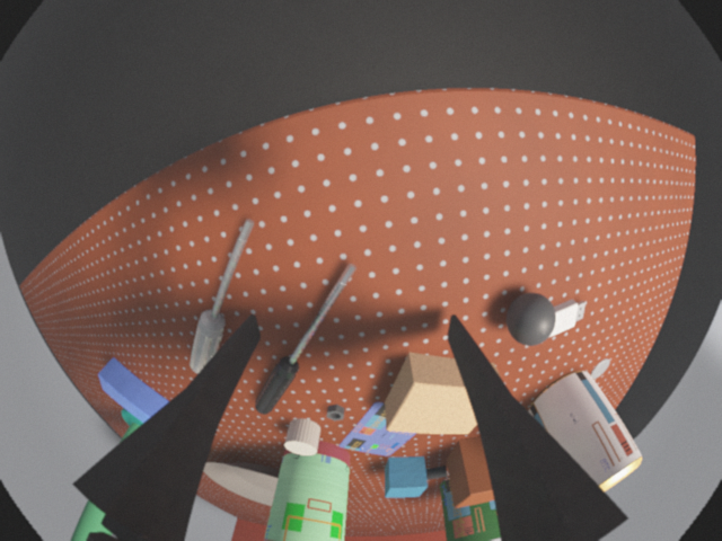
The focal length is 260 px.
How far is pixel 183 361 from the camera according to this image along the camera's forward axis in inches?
6.74

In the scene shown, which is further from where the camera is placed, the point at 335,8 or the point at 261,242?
the point at 335,8

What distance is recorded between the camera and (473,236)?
0.396ft

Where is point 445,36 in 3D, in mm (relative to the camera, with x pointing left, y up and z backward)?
(-250, 696, -519)

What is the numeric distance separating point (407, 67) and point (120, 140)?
1134 mm

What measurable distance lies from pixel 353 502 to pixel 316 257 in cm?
42.4

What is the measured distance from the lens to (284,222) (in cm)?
12.2

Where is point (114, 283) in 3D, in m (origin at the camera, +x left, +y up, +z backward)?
(0.202, -0.011, -0.144)

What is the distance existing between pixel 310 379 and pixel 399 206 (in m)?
0.128

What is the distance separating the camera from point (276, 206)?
0.388 ft

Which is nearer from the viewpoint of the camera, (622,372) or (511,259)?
(511,259)

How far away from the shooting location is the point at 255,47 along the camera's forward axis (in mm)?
545

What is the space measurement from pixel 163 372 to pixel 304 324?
17.2 cm

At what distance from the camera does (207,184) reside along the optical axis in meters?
0.114

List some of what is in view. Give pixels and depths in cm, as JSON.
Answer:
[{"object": "plug", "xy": [568, 315], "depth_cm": 13.0}, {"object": "nut", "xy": [335, 409], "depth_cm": 17.3}, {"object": "ball", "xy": [530, 319], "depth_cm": 11.1}, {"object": "card", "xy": [375, 434], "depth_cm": 19.5}, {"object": "box", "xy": [429, 398], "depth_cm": 13.4}, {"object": "screwdriver", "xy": [290, 364], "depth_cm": 14.9}]

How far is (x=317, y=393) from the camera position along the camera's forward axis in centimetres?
17.3

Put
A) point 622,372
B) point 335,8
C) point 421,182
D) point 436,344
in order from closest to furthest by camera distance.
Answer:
point 421,182
point 436,344
point 622,372
point 335,8

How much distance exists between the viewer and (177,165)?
109mm
